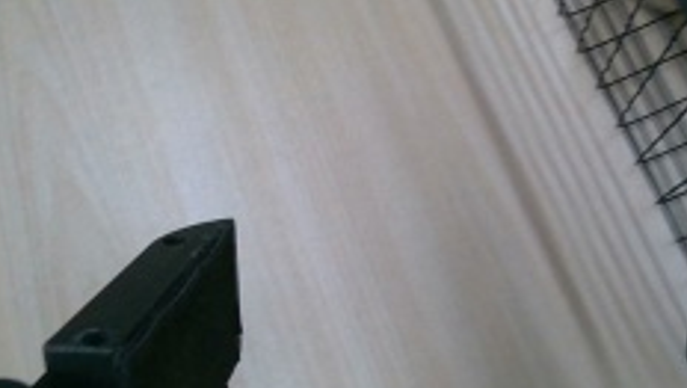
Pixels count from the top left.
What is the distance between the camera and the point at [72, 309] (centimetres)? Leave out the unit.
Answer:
21.3
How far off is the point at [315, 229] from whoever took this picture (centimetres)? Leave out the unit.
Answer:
20.4
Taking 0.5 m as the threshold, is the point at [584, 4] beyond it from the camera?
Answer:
no
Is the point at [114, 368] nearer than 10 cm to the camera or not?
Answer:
yes
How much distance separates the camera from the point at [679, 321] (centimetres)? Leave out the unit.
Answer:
17.7
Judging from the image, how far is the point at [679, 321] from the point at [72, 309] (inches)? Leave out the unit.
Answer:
7.3
